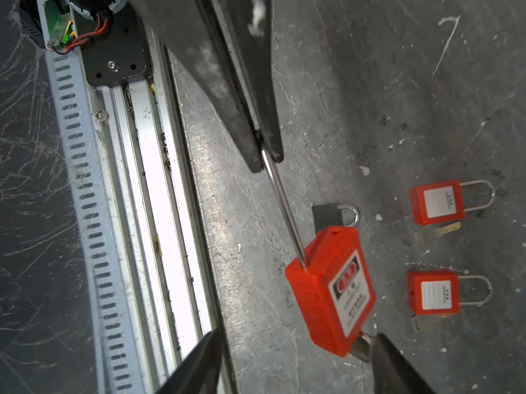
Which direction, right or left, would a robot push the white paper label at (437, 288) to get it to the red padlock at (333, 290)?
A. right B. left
B
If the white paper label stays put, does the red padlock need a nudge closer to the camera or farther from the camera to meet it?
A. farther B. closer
A
